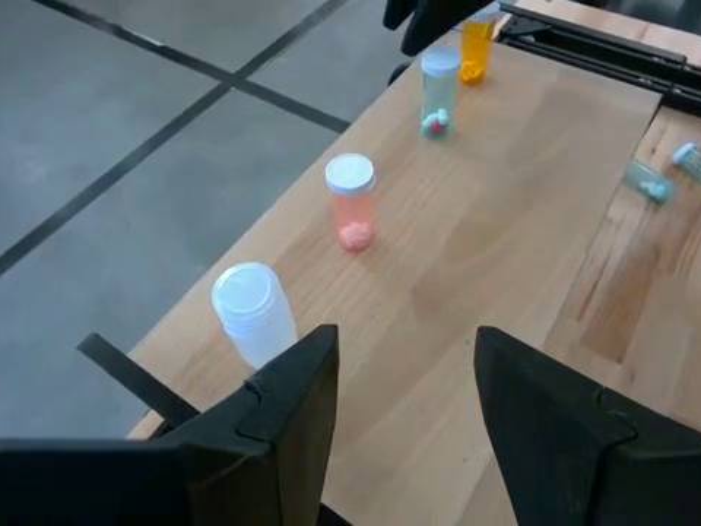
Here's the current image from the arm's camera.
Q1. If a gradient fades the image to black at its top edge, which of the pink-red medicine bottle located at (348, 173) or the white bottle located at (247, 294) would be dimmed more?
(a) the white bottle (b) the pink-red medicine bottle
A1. b

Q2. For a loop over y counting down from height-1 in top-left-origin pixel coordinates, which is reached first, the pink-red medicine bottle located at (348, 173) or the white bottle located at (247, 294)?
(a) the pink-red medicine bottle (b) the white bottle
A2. b

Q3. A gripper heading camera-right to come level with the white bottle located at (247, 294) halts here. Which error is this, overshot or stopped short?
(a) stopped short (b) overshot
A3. b

